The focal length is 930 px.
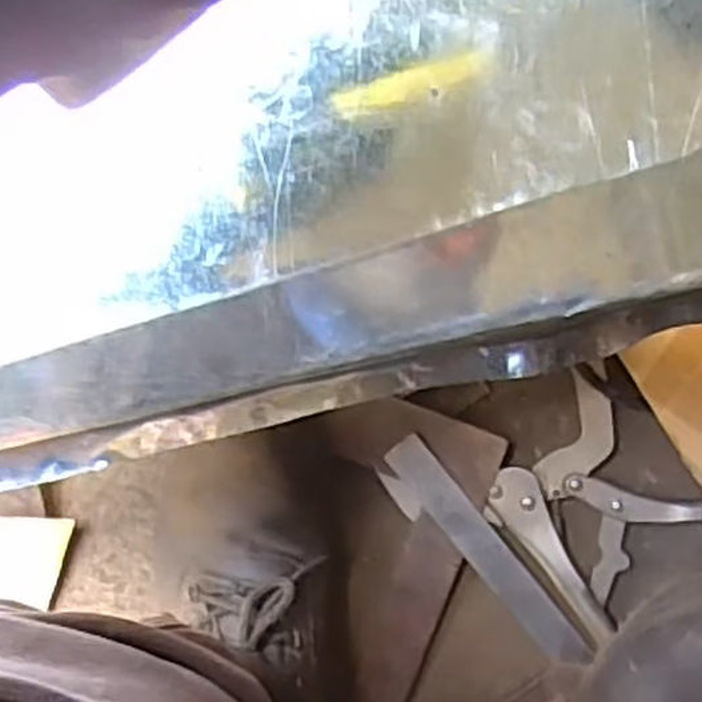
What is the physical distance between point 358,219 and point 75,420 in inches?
5.72

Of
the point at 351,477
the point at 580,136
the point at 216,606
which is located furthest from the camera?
the point at 351,477

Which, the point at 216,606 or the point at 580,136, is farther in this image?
the point at 216,606

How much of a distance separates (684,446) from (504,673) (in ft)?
0.668

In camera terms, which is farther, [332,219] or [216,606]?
[216,606]

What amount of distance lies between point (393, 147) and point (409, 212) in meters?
0.025

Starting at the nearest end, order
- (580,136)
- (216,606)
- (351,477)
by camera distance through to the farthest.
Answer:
(580,136), (216,606), (351,477)

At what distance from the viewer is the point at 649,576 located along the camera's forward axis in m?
0.601

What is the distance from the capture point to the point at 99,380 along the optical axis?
15.10 inches

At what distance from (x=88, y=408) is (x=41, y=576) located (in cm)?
28.9

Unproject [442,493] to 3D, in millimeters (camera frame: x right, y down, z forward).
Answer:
(61, 94, 602)

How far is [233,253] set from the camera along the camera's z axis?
371mm

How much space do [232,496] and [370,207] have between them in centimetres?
24.9

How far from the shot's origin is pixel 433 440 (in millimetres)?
598

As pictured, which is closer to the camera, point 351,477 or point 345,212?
point 345,212

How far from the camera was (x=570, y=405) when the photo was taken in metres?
0.600

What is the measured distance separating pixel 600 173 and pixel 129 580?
1.449 ft

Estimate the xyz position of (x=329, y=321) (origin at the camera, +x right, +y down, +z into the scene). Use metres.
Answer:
(-0.008, -0.011, 0.372)

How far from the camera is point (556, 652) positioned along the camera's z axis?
0.612m

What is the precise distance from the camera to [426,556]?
60.7cm

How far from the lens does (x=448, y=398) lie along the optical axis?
0.612 metres

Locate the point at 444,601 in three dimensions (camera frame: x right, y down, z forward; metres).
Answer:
(0.062, 0.168, 0.605)

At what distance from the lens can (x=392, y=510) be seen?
1.999 feet
